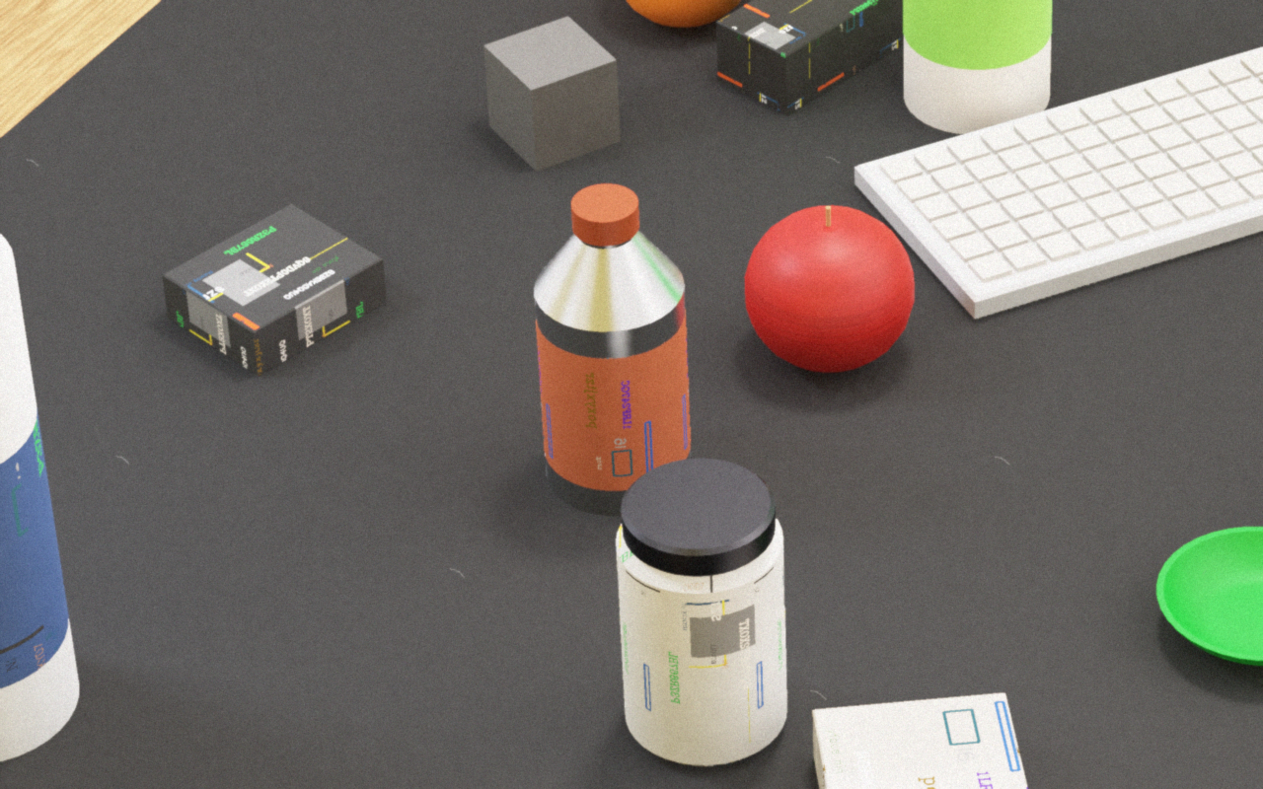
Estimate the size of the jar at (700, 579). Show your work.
Physical size ≈ 13.3 cm
Edges: (697, 458), (705, 765)
Apparent size = √((705 − 697)² + (765 − 458)²) = 307 px
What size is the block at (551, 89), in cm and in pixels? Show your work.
Physical size ≈ 7.0 cm
Edges: (530, 29), (575, 157)
Apparent size = √((575 − 530)² + (157 − 29)²) = 136 px
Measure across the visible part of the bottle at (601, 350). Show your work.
Physical size ≈ 6.8 cm
Edges: (537, 354), (686, 345)
Apparent size = √((686 − 537)² + (354 − 345)²) = 149 px
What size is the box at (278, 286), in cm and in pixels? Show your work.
Physical size ≈ 9.1 cm
Edges: (195, 334), (355, 242)
Apparent size = √((355 − 195)² + (334 − 242)²) = 185 px
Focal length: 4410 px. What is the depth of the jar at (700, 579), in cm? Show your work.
Depth = focal length × physical size / apparent size = 4410 × 13.3 / 307 = 191.1 cm
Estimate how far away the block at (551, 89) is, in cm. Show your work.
Depth = focal length × physical size / apparent size = 4410 × 7.0 / 136 = 227.0 cm
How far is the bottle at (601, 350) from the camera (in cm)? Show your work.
Depth = focal length × physical size / apparent size = 4410 × 6.8 / 149 = 201.3 cm
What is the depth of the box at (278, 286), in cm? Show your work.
Depth = focal length × physical size / apparent size = 4410 × 9.1 / 185 = 216.9 cm
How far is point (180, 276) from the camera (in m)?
2.154
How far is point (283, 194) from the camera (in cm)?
225.4
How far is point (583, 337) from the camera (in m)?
1.976
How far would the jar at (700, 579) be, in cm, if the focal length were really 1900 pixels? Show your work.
Depth = focal length × physical size / apparent size = 1900 × 13.3 / 307 = 82.3 cm
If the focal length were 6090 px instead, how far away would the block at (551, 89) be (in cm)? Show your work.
Depth = focal length × physical size / apparent size = 6090 × 7.0 / 136 = 313.5 cm
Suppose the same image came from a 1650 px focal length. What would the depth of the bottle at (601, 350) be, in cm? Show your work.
Depth = focal length × physical size / apparent size = 1650 × 6.8 / 149 = 75.3 cm
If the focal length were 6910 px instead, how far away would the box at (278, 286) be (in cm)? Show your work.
Depth = focal length × physical size / apparent size = 6910 × 9.1 / 185 = 339.9 cm
